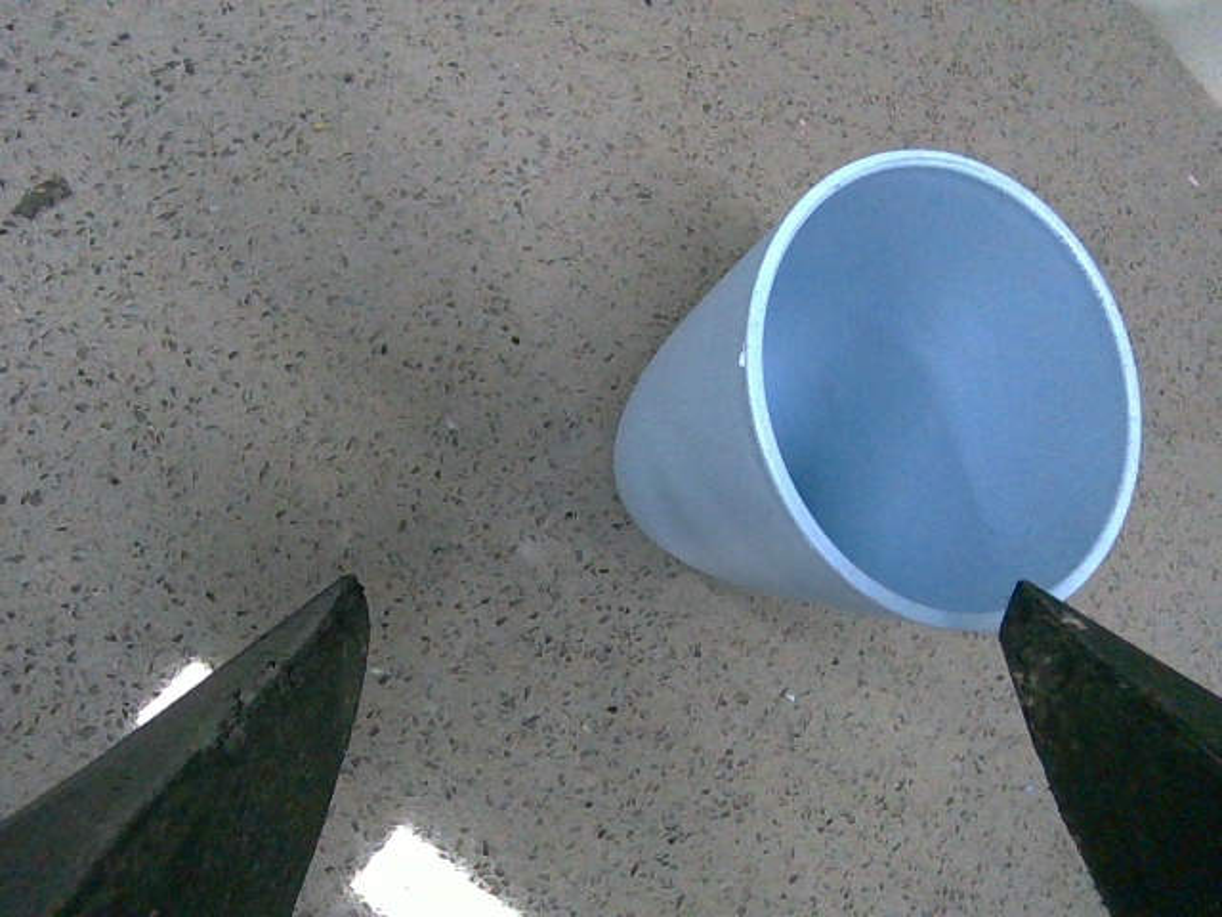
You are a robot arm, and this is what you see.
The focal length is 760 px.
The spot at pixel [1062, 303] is 9.9 cm above the floor.
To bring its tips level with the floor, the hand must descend 10.5 cm.
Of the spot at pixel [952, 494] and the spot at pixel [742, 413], the spot at pixel [952, 494] is lower.
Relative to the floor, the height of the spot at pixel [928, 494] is 6.1 cm.
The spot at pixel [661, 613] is 0.0 cm above the floor.
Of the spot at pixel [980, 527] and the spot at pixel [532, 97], the spot at pixel [980, 527] is higher.
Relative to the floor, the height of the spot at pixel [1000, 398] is 8.0 cm.
